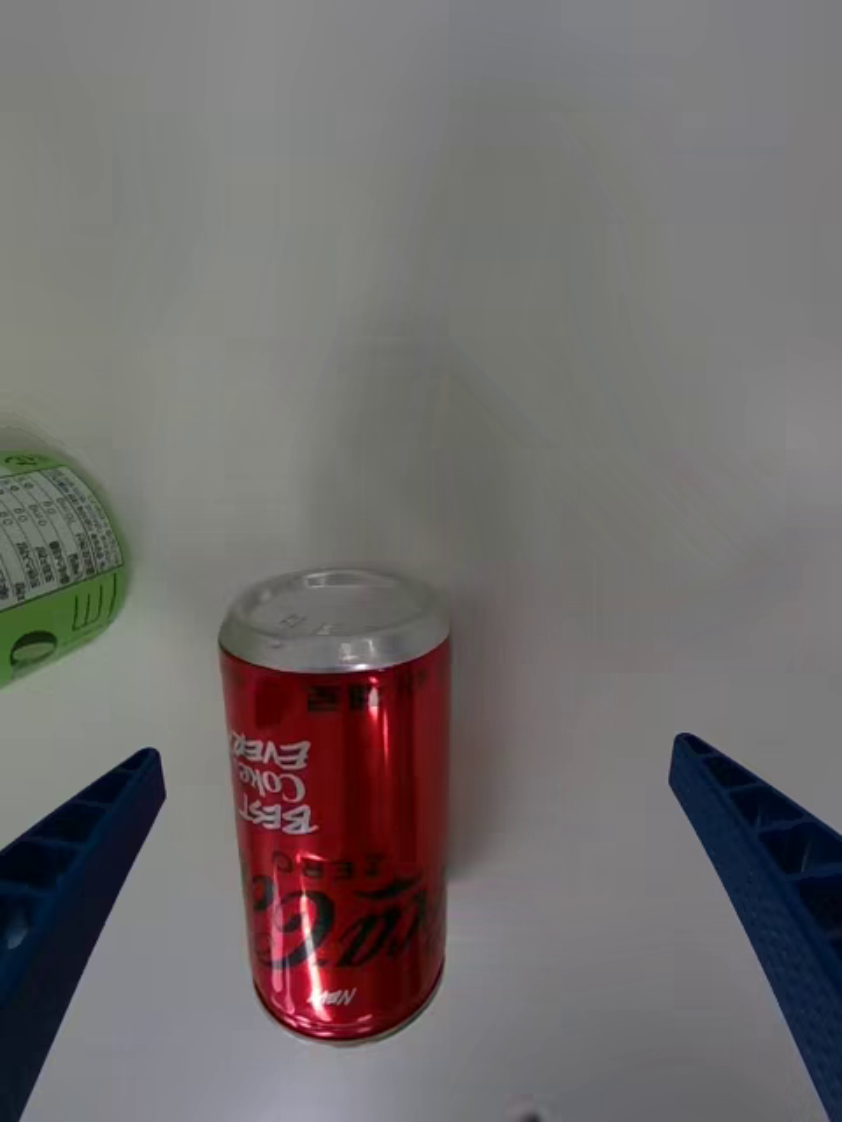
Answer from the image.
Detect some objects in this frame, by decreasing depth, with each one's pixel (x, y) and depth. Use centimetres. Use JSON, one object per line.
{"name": "green can", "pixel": [64, 553], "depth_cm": 18.4}
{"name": "red soda can", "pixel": [337, 679], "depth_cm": 13.6}

